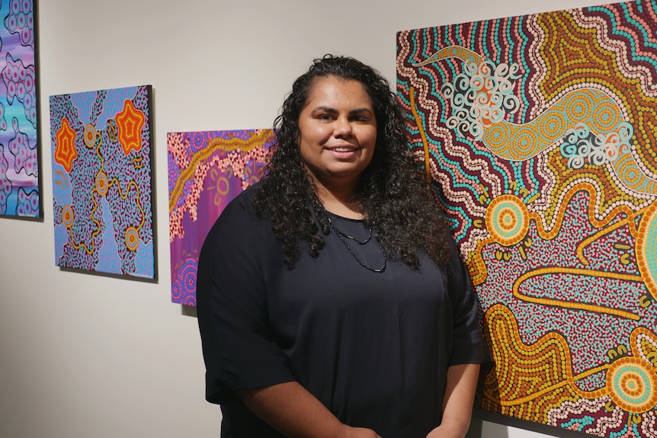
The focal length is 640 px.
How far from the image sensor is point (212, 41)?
203 centimetres

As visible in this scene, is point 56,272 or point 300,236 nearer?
point 300,236

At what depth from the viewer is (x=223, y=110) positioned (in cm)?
203

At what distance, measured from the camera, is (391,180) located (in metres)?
1.62

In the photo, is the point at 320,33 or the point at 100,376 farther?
the point at 100,376

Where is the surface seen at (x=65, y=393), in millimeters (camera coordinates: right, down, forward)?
(-1080, 716, 2643)

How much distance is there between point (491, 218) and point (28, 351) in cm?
213

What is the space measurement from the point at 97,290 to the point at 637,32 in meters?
2.02

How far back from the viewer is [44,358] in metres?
2.70

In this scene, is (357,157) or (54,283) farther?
(54,283)

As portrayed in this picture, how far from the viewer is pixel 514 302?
1.58 metres

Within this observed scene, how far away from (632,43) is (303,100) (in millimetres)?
733

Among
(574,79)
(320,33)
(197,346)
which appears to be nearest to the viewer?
(574,79)

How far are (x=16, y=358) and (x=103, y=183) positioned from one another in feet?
3.35

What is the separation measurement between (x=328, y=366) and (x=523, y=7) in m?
0.95

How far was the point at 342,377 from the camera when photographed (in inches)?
56.9

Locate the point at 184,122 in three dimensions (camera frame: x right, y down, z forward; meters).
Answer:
(-0.48, -0.32, 2.13)

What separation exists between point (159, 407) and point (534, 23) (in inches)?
70.0

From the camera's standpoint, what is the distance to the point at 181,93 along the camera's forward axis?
2121 mm

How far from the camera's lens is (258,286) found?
1.43m

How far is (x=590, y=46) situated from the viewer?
141 centimetres

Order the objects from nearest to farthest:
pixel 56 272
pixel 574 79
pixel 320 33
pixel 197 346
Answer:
pixel 574 79, pixel 320 33, pixel 197 346, pixel 56 272

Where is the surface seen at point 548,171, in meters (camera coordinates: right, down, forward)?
(0.51, -0.11, 1.50)
